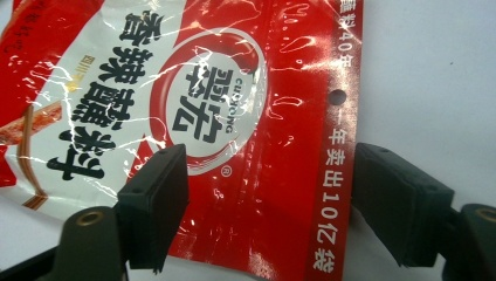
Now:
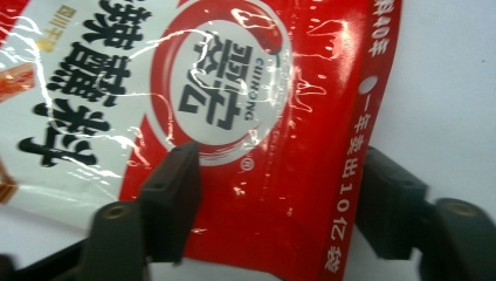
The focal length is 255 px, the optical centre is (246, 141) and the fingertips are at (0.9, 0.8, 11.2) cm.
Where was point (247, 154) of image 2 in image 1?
[226, 162]
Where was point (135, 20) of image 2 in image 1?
[139, 60]
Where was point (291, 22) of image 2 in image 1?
[266, 44]
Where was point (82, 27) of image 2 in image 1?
[99, 70]
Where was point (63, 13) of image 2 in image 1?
[85, 61]
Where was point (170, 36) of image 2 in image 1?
[167, 70]
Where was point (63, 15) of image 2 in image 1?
[85, 63]
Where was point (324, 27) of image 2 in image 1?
[294, 43]
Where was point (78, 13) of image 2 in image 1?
[96, 59]
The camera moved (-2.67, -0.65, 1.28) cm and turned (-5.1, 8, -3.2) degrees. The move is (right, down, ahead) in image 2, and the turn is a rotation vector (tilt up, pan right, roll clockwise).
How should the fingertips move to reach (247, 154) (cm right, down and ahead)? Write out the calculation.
Same point in image 1: (226, 162)
Lens distortion: small
Without the rotation = (226, 162) rotated by (5.1, -8, 3.2) degrees = (189, 137)
Shift in x = 189 - 247 = -58 px
Pixels from centre = 189 - 246 = -57 px
Depth = (focal length * move right - pixels from centre * move ahead) / shift = (255 * (-2.67) - (-57) * 1.28) / (-58) = (-680.85 - (-72.96)) / (-58) = -607.89 / (-58) = 10.5 cm
Right of the camera = (x - centre x) * depth / focal length = (247 - 246) * 10.5 / 255 = 0.0 cm
Down from the camera = (y - centre y) * depth / focal length = (154 - 141) * 10.5 / 255 = 0.5 cm
From the fingertips = (right, down, depth) - fingertips = (0.0, 0.5, 10.5) - (0.9, 0.8, 11.2) = (-0.9, -0.3, -0.7) cm
Between the fingers? yes
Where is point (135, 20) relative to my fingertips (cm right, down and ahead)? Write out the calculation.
Same point in image 1: (139, 60)
Lens distortion: small
Without the rotation = (139, 60) rotated by (5.1, -8, 3.2) degrees = (95, 19)
Shift in x = 95 - 135 = -40 px
Pixels from centre = 95 - 246 = -151 px
Depth = (focal length * move right - pixels from centre * move ahead) / shift = (255 * (-2.67) - (-151) * 1.28) / (-40) = (-680.85 - (-193.28)) / (-40) = -487.57 / (-40) = 12.2 cm
Right of the camera = (x - centre x) * depth / focal length = (135 - 246) * 12.2 / 255 = -5.3 cm
Down from the camera = (y - centre y) * depth / focal length = (20 - 141) * 12.2 / 255 = -5.8 cm
From the fingertips = (right, down, depth) - fingertips = (-5.3, -5.8, 12.2) - (0.9, 0.8, 11.2) = (-6.2, -6.6, 1.0) cm
Between the fingers? no
